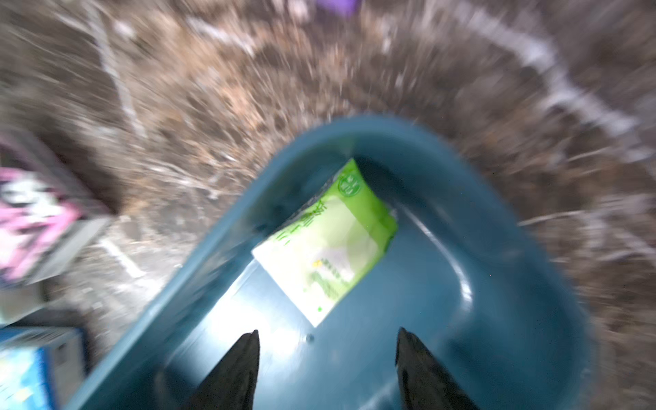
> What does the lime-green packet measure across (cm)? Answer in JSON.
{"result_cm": 4.6}
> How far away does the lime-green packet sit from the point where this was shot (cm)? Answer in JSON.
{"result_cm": 12.2}
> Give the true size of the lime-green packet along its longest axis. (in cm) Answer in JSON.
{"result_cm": 6.9}
